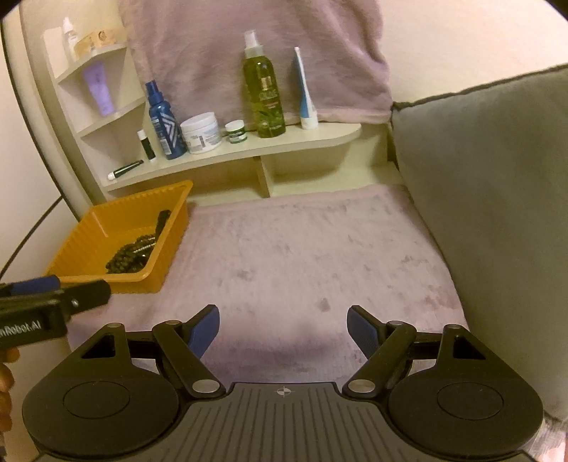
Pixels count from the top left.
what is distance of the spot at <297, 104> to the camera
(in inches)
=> Roughly 15.8 in from the viewpoint.
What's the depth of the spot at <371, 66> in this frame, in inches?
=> It's 13.4 in away.
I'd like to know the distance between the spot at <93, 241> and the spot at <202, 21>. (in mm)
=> That's roughly 454 mm.
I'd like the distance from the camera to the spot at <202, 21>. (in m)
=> Roughly 0.299 m.
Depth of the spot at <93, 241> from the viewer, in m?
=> It's roughly 0.439 m from the lens.
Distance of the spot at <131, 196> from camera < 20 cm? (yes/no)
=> No
